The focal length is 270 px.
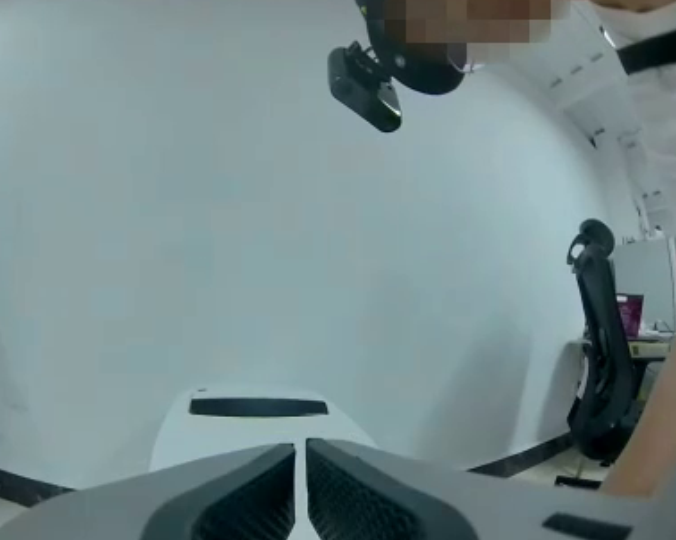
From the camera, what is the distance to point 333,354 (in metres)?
0.81

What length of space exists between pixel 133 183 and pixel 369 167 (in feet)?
2.62

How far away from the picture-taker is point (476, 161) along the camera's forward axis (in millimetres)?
1254

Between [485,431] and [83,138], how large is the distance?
1918 millimetres

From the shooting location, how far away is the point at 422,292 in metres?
0.98

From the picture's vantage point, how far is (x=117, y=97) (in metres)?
0.69

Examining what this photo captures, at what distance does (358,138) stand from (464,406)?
1.13 m

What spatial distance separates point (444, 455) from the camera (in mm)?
901

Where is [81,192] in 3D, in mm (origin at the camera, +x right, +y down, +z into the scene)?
(-766, -271, 607)

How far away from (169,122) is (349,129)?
0.64m

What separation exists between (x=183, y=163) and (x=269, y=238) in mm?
368

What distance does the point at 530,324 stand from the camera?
1.22 meters

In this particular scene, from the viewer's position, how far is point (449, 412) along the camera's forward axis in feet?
3.08

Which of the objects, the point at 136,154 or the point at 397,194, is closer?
the point at 136,154

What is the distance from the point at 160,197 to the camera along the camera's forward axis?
0.70 meters

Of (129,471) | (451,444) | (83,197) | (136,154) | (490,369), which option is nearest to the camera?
(129,471)

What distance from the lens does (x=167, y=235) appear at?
0.69 metres

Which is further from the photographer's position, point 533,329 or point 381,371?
point 533,329

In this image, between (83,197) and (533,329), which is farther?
(533,329)

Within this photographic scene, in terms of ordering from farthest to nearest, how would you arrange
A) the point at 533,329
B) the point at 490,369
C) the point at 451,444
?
the point at 533,329, the point at 490,369, the point at 451,444

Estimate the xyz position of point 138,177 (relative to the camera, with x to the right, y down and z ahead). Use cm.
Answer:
(-59.4, -30.3, 68.5)

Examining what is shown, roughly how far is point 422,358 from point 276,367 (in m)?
0.53

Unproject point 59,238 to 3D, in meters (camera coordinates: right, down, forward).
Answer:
(-0.808, -0.126, 0.559)
